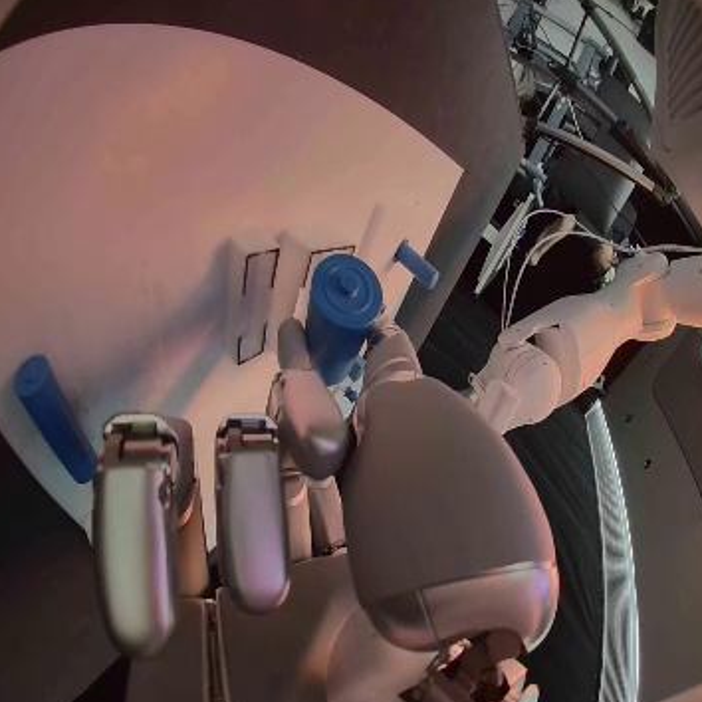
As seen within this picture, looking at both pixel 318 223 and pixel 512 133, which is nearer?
pixel 318 223

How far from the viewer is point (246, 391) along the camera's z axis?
18.5 centimetres

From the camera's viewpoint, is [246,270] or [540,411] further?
[540,411]

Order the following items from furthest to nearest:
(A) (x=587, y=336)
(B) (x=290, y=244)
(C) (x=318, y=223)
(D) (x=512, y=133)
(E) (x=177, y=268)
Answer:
(D) (x=512, y=133) → (A) (x=587, y=336) → (C) (x=318, y=223) → (B) (x=290, y=244) → (E) (x=177, y=268)

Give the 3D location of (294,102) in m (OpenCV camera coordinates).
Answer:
(-0.024, -0.089, 0.100)

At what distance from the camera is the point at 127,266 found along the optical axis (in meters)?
0.078

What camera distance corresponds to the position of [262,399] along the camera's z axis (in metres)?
0.210

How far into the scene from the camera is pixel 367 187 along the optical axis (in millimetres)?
174

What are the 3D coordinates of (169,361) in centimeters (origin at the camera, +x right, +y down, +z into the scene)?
(-9.0, 0.2, 11.5)

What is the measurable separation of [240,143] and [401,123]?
12.1 centimetres

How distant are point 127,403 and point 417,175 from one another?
24.6 cm

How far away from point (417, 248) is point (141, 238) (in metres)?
0.276

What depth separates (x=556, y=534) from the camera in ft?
3.542

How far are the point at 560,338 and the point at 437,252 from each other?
20.7 cm

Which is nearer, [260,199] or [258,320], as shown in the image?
[260,199]

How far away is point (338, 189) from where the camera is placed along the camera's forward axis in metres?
0.153

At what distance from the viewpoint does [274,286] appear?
5.33 inches

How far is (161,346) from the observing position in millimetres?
107

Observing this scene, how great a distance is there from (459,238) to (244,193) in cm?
44.1

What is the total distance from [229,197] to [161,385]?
81 millimetres

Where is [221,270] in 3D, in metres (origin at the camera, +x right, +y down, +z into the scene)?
(-0.061, -0.032, 0.117)

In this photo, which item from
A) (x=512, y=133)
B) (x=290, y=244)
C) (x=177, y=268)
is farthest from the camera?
(x=512, y=133)

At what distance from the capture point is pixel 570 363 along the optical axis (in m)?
0.295
